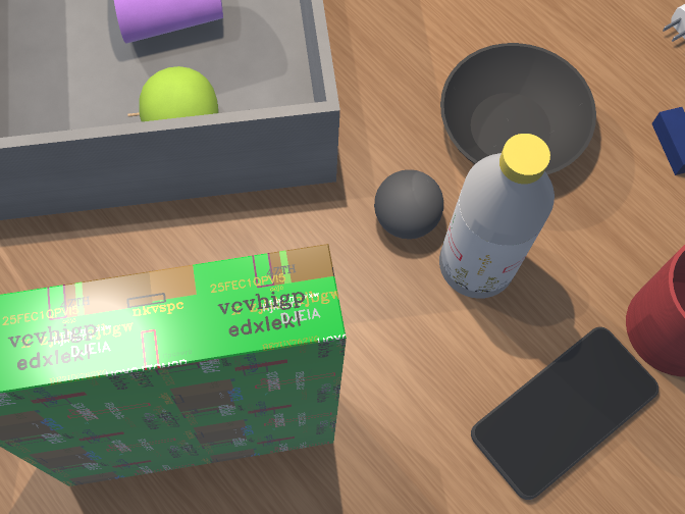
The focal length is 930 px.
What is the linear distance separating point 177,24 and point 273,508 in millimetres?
418

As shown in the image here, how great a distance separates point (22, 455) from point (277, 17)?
0.470 m

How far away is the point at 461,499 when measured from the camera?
71.0cm

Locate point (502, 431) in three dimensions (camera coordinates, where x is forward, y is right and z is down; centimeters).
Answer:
(72.2, 12.2, 13.4)

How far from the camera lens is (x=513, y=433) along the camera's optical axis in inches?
28.41

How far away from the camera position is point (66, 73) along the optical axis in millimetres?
834

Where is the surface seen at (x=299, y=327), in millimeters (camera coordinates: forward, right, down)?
(460, -21, 35)

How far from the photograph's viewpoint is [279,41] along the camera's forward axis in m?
0.853

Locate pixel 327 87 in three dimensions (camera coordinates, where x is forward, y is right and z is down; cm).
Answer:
(70.1, -1.1, -12.7)

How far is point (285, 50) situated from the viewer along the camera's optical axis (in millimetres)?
849

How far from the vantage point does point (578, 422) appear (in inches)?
28.61

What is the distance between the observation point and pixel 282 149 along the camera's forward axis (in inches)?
29.03

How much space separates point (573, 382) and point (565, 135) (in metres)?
0.217

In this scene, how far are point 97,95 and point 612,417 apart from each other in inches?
20.20

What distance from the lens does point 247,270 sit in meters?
0.470

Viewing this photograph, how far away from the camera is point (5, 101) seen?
0.822 metres

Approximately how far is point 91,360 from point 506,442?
1.234 feet
